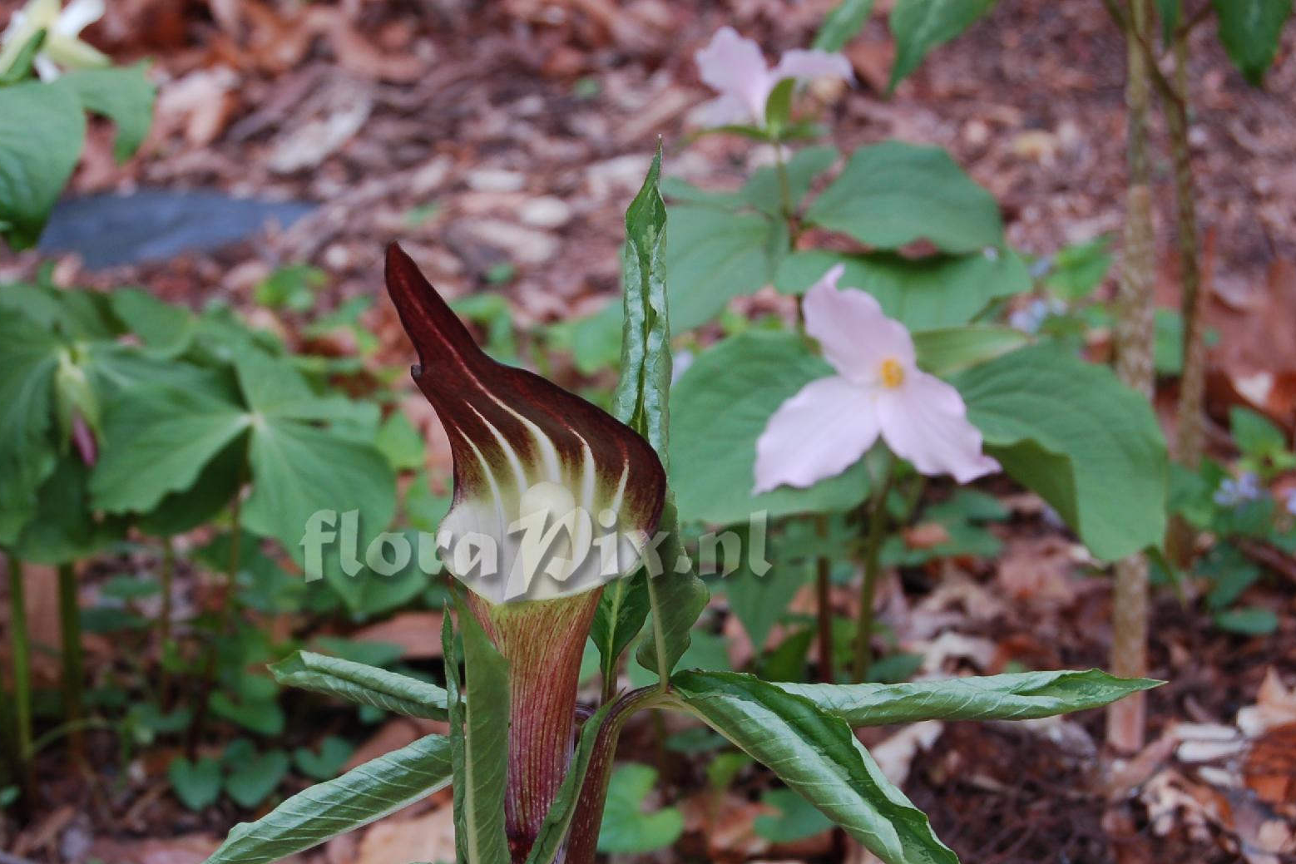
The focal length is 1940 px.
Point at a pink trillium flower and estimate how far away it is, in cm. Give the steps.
Location: (864, 401)
Edge pixels: (809, 382), (999, 466)
Span in pixels = √((999 - 809)² + (466 - 382)²) = 208 px
True span ≈ 5.9 cm
Distance = focal length · true span / span in pixels = 1940 · 5.9 / 208 = 55.0 cm
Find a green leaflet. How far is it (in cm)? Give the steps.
Location: (969, 695)
Edge pixels: (776, 685), (1155, 685)
Span in pixels = 1155 - 776 = 379 px
True span ≈ 7.5 cm
Distance = focal length · true span / span in pixels = 1940 · 7.5 / 379 = 38.4 cm
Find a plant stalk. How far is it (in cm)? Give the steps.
Location: (1189, 294)
Edge pixels: (1184, 30), (1189, 559)
Span in pixels = √((1189 - 1184)² + (559 - 30)²) = 529 px
True span ≈ 17.9 cm
Distance = focal length · true span / span in pixels = 1940 · 17.9 / 529 = 65.6 cm
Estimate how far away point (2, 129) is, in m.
0.599
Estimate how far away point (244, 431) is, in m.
0.675
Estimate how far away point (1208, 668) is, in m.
0.683
